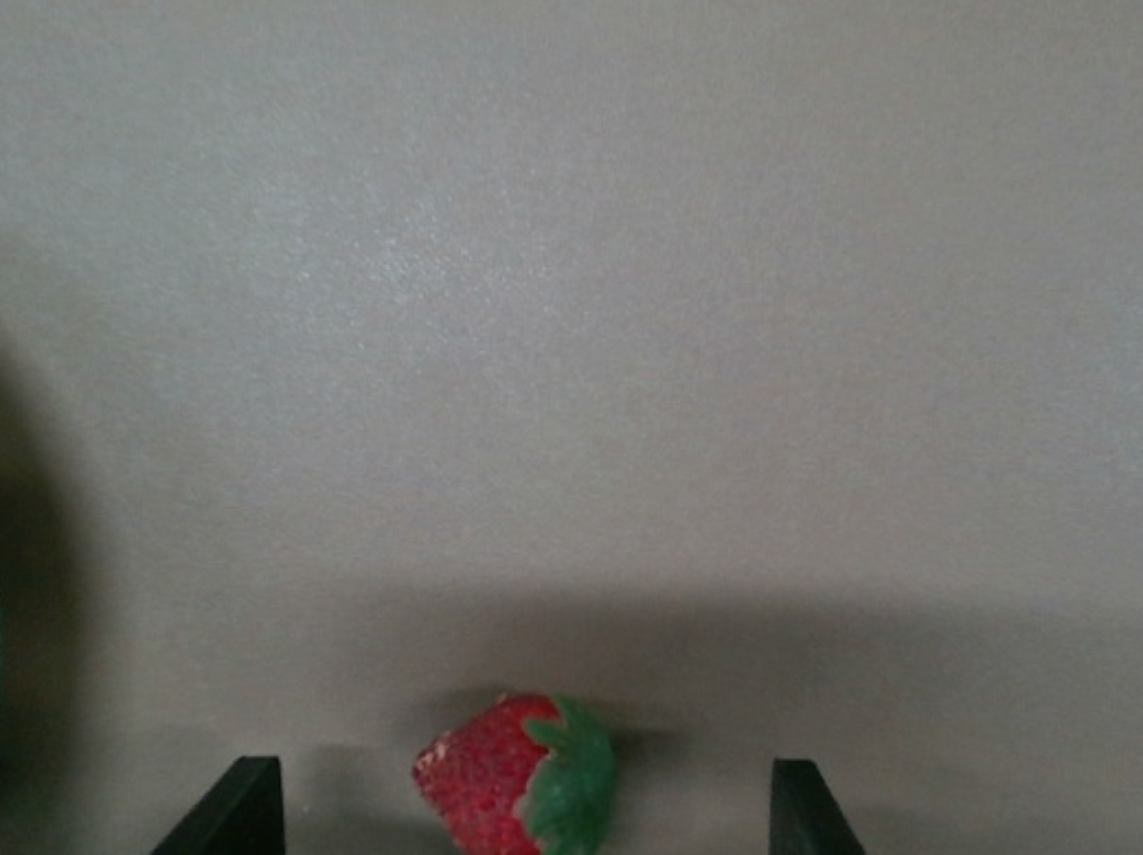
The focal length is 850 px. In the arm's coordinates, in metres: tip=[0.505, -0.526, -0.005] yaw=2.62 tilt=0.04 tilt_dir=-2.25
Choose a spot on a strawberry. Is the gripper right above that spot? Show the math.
Strawberry: pixel (518, 785)
Spot straight below the gripper: (528, 780)
Gap right in the picture ≈ -0.001 m
Gap up in the picture ≈ 0.009 m
Picture right, in the arm's axes = (cos(yaw), sin(yaw)) = (cos(2.62), sin(2.62)) = (-0.867, 0.498)
Picture up, in the arm's axes = (-sin(yaw), cos(yaw)) = (-0.498, -0.867)
Move = gap right × picture right + gap up × picture up = -0.001 × (-0.867, 0.498) + 0.009 × (-0.498, -0.867) = (-0.004, -0.008) m
Goal = tip + move = (0.505, -0.526) + (-0.004, -0.008) = (0.501, -0.534) m
Distance to move = √((-0.004)² + (-0.008)²) = 0.009 m
Lined up (within 0.02 m)? 0.009 < 0.02, so yes
